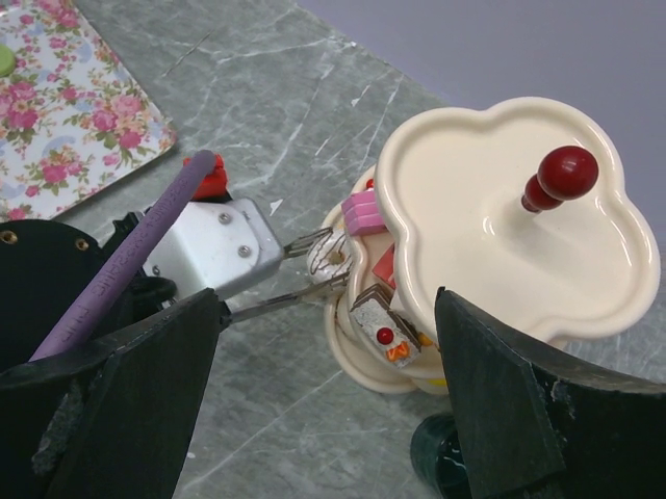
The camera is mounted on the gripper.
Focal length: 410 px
1. If the photo were rotated 90 degrees clockwise, would the top tier appear above or below the pink cake?
[1] above [2] below
[2]
2. If a person described the pink cake as being to the left of the top tier here, did they get it right?
[1] yes [2] no
[1]
